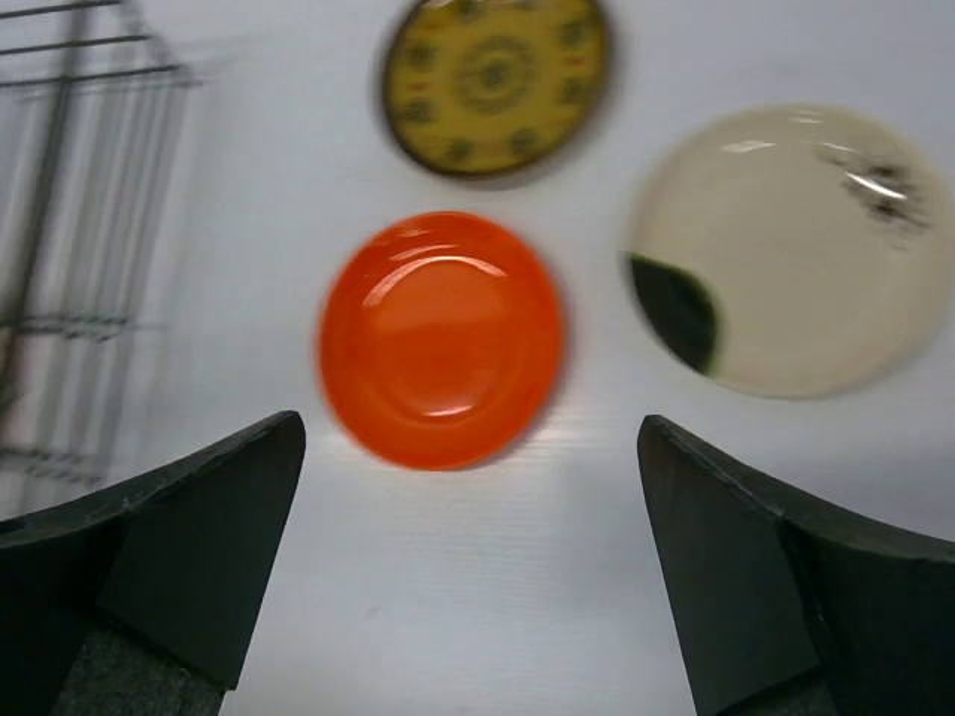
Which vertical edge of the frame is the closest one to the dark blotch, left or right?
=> Right.
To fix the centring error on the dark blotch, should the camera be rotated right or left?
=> Right.
